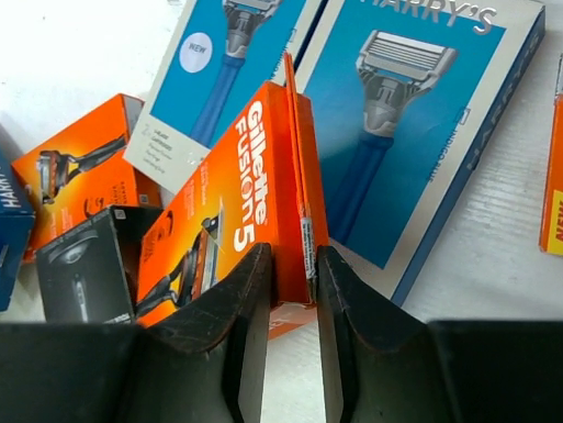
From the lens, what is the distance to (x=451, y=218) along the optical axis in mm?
238

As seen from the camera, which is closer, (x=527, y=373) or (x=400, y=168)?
(x=527, y=373)

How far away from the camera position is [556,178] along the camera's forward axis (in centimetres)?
19.4

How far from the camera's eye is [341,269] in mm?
112

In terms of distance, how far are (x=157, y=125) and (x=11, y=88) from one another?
0.285m

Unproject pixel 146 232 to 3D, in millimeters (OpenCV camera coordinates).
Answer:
(-98, 15, 320)

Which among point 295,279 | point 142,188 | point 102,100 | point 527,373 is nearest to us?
point 527,373

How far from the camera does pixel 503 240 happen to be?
0.736ft

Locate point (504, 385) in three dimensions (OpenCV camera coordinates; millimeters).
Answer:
(16, 12, 30)

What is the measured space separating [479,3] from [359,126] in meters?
0.083

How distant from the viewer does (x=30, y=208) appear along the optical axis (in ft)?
1.254

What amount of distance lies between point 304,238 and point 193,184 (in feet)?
0.369

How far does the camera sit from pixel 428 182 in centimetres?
21.4

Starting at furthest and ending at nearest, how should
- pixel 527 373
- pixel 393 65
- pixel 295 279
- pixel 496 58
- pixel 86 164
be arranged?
pixel 86 164 > pixel 393 65 > pixel 496 58 > pixel 295 279 > pixel 527 373

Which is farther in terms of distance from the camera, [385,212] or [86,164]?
[86,164]

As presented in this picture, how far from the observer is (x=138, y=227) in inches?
12.45

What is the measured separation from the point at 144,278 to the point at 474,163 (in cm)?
21.0

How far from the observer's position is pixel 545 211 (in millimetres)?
195

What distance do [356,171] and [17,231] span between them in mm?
307

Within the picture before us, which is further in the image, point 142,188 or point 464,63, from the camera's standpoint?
point 142,188

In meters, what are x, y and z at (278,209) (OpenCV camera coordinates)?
(-0.001, -0.001, 0.151)

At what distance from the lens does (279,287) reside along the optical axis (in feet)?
0.454
